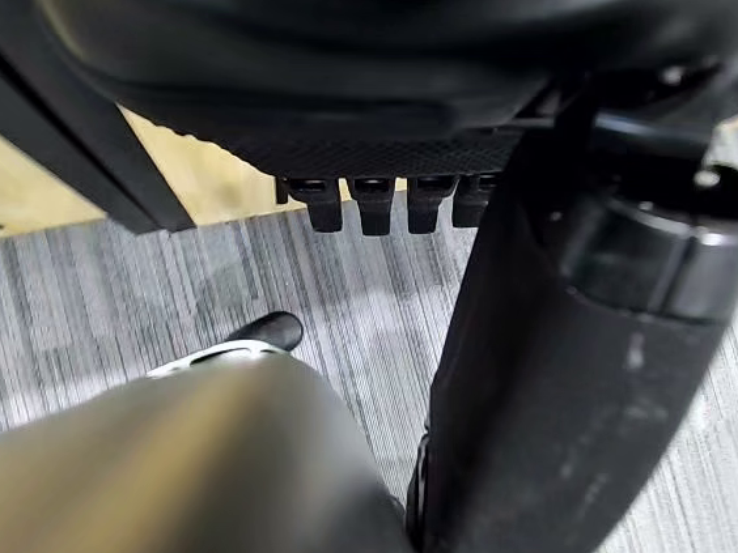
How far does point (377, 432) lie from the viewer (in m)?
0.61

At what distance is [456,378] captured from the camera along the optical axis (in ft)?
0.24

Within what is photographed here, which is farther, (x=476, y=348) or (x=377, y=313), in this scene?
(x=377, y=313)

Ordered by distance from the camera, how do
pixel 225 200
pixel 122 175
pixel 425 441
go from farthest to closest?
pixel 225 200 → pixel 122 175 → pixel 425 441

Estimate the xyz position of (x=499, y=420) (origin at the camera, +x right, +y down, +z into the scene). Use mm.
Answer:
(21, 24, 63)

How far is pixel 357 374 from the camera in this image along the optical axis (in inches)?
24.42

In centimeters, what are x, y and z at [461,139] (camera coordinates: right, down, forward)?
(1.6, -2.3, 6.7)

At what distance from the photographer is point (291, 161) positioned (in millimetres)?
80

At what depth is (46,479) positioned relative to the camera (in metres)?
0.12

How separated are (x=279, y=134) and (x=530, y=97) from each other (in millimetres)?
39

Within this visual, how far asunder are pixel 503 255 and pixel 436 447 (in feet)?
0.14

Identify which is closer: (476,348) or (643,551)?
(476,348)

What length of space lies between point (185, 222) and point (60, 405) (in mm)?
316

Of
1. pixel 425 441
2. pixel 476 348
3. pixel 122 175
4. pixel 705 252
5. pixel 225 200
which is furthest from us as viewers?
pixel 225 200

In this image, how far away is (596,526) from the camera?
7.0 centimetres

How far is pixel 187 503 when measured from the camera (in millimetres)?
105

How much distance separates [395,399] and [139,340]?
39.3 cm

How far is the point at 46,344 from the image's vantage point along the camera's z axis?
597 millimetres

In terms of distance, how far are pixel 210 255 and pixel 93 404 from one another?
47.8 cm

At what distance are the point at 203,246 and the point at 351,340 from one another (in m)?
0.27

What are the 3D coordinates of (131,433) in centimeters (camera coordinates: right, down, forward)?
(-7.6, 5.1, 13.3)

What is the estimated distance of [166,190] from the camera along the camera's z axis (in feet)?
1.54
